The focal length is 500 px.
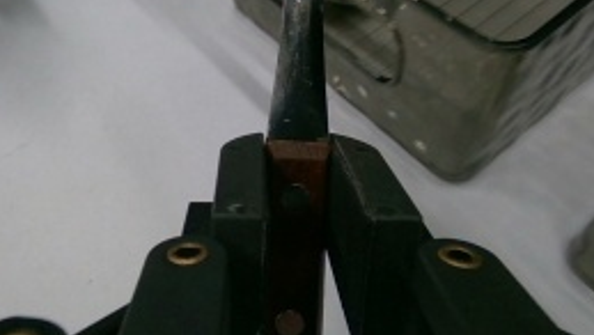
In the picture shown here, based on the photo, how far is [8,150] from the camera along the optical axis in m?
0.22

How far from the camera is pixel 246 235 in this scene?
0.227 feet

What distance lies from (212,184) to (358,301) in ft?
0.45

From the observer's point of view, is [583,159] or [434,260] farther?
[583,159]

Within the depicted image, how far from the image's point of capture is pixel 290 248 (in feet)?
0.28

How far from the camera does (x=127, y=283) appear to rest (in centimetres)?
18.7

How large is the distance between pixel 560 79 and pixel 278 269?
0.484ft

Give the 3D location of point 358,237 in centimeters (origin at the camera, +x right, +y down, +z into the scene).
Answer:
(0.9, 1.0, 7.4)

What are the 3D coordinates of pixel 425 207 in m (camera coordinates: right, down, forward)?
(0.048, 0.015, 0.196)

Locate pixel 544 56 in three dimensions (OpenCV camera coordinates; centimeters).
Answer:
(7.1, -3.2, 15.0)

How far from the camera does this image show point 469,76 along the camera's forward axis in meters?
0.15

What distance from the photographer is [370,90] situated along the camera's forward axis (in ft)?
0.66

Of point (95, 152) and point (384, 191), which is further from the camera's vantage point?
point (95, 152)

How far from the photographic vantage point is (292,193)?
0.09 m

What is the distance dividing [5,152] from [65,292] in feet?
0.27

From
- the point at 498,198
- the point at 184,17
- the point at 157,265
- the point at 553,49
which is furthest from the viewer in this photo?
the point at 184,17

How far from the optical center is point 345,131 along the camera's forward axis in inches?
8.42

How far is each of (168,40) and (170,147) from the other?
0.07m

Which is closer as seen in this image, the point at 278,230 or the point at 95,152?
the point at 278,230

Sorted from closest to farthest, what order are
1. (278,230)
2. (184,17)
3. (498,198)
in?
(278,230)
(498,198)
(184,17)

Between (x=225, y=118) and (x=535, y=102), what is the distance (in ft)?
0.40

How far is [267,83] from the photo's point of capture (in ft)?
0.76

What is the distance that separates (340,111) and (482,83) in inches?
3.04
